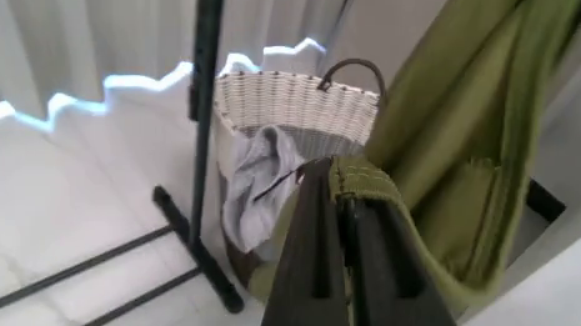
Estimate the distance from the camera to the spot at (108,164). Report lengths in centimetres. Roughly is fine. 117
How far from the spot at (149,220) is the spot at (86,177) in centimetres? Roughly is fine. 22
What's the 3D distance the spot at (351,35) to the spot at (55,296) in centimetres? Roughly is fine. 129
